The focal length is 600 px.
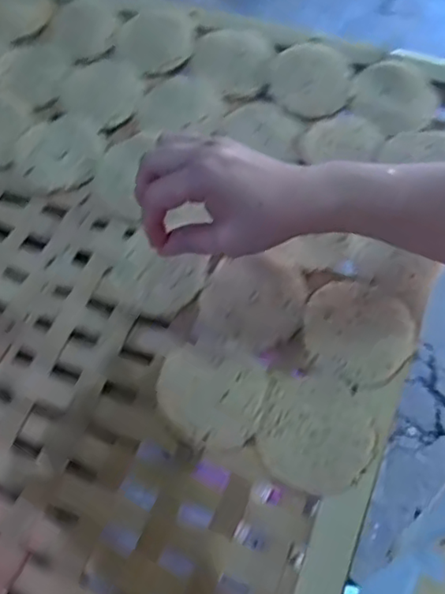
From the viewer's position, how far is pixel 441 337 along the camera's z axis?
138.1cm

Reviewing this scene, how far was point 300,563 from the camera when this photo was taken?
0.40 m

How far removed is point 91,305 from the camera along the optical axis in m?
0.48

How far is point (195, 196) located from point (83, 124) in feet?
0.73

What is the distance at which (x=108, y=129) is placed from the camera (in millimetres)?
538

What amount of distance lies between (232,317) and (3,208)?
22.5 centimetres

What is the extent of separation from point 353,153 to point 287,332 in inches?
6.69

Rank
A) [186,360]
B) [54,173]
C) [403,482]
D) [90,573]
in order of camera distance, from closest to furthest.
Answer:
[90,573]
[186,360]
[54,173]
[403,482]

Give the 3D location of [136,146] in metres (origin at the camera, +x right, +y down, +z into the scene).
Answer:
(-0.077, -0.135, 0.529)

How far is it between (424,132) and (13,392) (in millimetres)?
398

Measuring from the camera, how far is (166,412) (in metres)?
0.44

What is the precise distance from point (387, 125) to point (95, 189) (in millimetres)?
265

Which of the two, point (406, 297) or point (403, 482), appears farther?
point (403, 482)

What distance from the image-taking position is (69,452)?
0.43 meters

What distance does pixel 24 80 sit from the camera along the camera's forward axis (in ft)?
1.83

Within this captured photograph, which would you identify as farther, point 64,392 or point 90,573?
point 64,392

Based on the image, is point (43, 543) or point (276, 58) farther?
point (276, 58)

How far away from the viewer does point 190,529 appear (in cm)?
41.4

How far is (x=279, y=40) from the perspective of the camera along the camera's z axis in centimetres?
57.4

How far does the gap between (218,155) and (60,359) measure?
207 mm

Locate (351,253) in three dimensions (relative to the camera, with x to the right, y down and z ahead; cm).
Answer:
(10.1, -3.4, 47.1)

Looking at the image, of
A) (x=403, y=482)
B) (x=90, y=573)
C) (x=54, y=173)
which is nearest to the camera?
(x=90, y=573)

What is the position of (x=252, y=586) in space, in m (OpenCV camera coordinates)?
(0.019, 0.182, 0.401)
